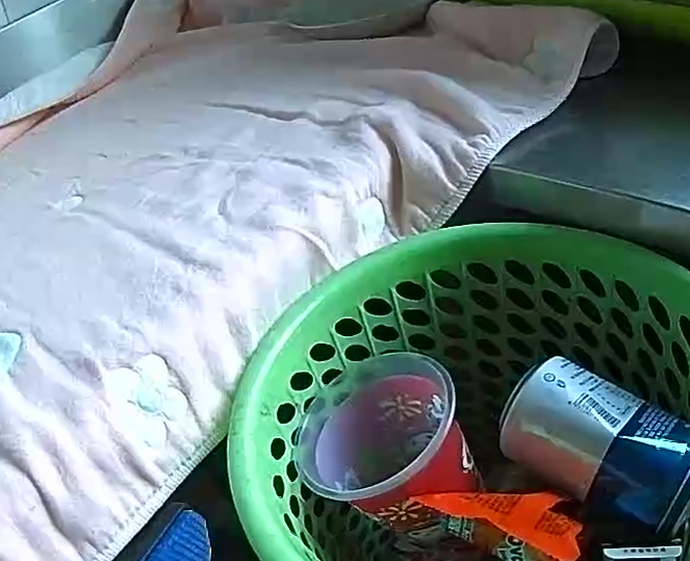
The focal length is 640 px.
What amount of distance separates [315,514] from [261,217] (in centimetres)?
16.9

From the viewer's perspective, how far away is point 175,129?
1.684ft

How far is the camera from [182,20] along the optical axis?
30.74 inches

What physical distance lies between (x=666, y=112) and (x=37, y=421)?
1.443 feet

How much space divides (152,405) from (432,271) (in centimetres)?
18.5

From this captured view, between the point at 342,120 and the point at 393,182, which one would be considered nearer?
the point at 393,182

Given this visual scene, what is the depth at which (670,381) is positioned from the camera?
1.116 feet

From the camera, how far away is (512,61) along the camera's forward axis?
0.488 m

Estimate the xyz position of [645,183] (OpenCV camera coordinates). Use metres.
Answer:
(0.174, -0.060, 0.344)

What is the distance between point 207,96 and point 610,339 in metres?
0.399

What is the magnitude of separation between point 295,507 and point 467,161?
228 mm

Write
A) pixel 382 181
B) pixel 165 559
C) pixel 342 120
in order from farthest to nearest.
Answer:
pixel 342 120, pixel 382 181, pixel 165 559

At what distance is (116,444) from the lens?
27.6 centimetres

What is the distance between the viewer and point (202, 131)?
49.5 centimetres

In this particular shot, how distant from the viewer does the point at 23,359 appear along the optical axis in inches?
12.42

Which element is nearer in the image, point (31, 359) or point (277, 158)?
point (31, 359)

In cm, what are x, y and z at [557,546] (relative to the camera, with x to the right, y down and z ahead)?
(8.9, 11.5, 24.7)

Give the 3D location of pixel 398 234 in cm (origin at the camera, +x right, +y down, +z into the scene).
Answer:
(3.3, -2.9, 40.0)

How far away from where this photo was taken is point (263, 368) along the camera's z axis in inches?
12.78

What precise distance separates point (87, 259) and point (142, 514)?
0.171 metres

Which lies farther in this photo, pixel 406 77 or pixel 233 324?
pixel 406 77

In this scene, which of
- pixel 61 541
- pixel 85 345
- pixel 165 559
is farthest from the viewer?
pixel 85 345

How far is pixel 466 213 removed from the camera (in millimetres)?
411
